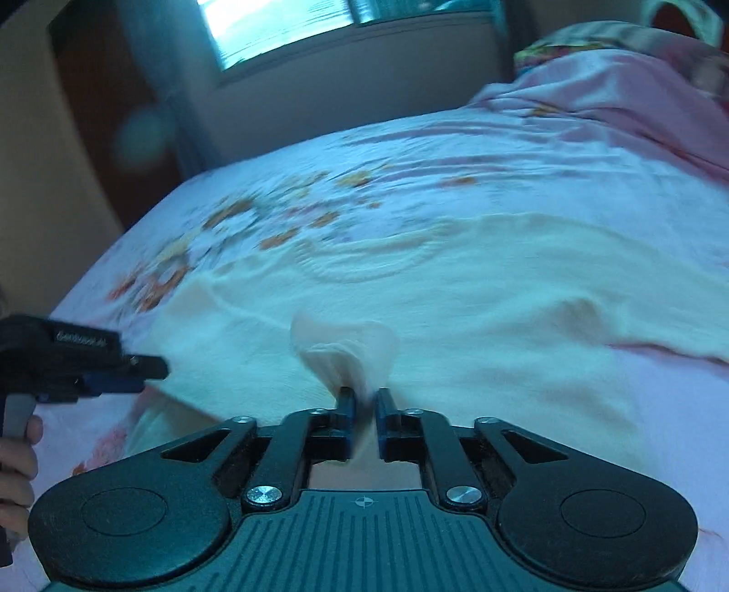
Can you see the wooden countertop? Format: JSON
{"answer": false}
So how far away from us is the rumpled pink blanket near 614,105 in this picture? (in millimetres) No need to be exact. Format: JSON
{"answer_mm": 435}
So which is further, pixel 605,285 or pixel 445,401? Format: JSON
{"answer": "pixel 605,285"}
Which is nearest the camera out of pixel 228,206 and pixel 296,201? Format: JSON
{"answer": "pixel 296,201"}
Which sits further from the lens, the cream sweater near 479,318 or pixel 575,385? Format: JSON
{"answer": "cream sweater near 479,318"}
